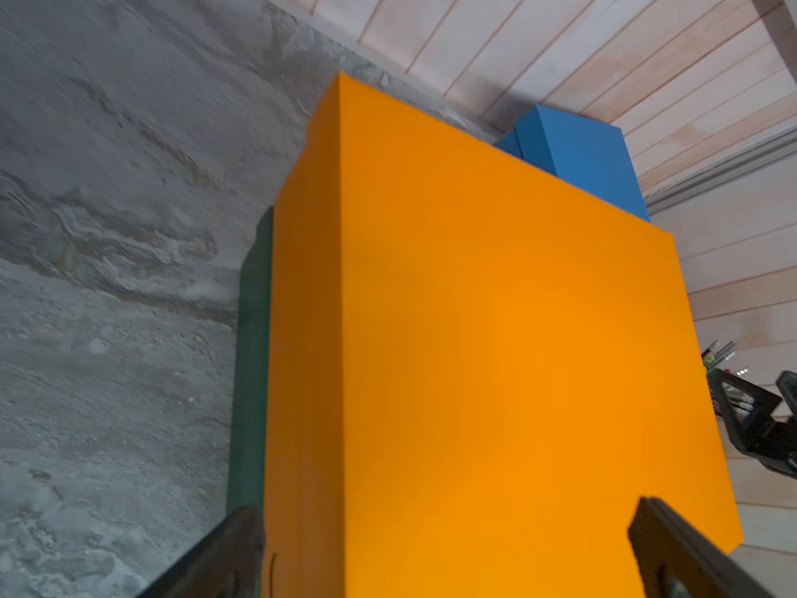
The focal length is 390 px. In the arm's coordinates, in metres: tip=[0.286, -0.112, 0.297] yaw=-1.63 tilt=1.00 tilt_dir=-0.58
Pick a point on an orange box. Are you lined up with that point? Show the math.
Orange box: pixel (490, 397)
Going straight down, the gripper lands at: (359, 497)
Offset right in the image ≈ 0.062 m
Offset up in the image ≈ 0.036 m
Image right, in the arm's axes = (cos(yaw), sin(yaw)) = (cos(-1.63), sin(-1.63)) = (-0.059, -0.998)
Image up, in the arm's axes = (-sin(yaw), cos(yaw)) = (0.998, -0.059)
Move = offset right * image right + offset up * image up = 0.062 * (-0.059, -0.998) + 0.036 * (0.998, -0.059) = (0.032, -0.064) m
Target = tip + move = (0.286, -0.112) + (0.032, -0.064) = (0.318, -0.176) m
Length of the move = sqrt(0.032^2 + (-0.064)^2) = 0.072 m
Lined up (within 0.02 m)? 0.072 >= 0.02, so no
